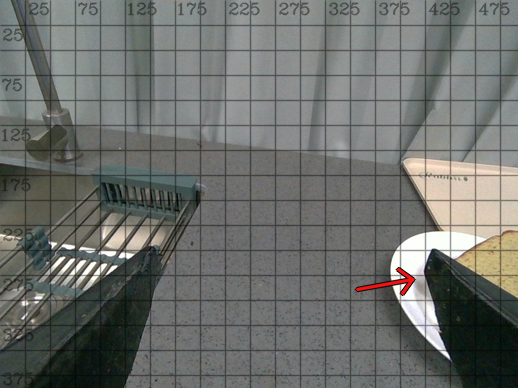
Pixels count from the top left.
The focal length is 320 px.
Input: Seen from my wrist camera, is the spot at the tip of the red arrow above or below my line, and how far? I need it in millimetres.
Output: Should be 216 mm down.
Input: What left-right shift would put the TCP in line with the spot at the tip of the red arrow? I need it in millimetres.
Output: 179 mm right.
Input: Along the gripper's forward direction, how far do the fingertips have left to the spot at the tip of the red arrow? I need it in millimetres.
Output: That'd be 213 mm.
